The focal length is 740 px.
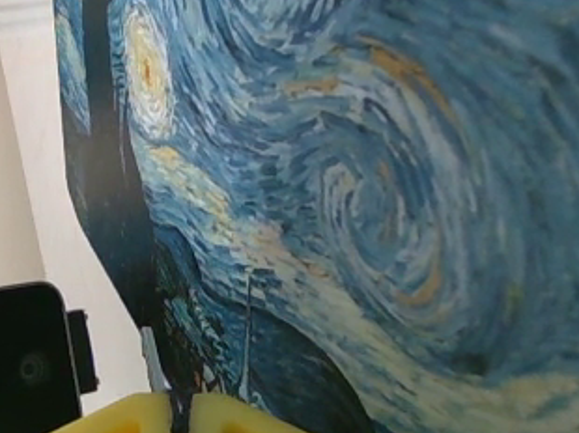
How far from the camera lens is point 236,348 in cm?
11.4

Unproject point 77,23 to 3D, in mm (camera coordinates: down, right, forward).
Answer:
(-41, -44, 148)

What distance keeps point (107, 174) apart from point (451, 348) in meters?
0.102

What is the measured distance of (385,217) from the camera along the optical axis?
74mm

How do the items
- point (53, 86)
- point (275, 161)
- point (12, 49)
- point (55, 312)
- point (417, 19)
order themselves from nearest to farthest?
point (417, 19) → point (275, 161) → point (55, 312) → point (53, 86) → point (12, 49)

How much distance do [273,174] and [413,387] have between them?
3.1 centimetres

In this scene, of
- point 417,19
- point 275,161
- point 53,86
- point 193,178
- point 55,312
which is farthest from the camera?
point 53,86

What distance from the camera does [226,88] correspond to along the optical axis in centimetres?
9.8

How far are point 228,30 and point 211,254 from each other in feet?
0.121

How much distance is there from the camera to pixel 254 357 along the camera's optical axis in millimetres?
108

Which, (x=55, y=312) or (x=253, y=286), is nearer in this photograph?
(x=253, y=286)

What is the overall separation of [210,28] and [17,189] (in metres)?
0.748

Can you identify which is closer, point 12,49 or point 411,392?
point 411,392

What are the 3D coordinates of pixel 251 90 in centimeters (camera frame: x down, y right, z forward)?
(-1.6, -0.5, 9.2)

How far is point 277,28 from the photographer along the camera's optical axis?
81 millimetres

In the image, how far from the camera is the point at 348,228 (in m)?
0.080

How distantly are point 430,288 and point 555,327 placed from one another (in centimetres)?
1.4

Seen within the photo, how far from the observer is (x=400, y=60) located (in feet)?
0.220

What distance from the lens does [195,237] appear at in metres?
0.120

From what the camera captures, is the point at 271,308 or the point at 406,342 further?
the point at 271,308

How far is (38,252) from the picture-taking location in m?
0.790

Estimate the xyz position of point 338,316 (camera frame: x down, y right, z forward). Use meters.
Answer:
(0.011, 0.005, 0.085)
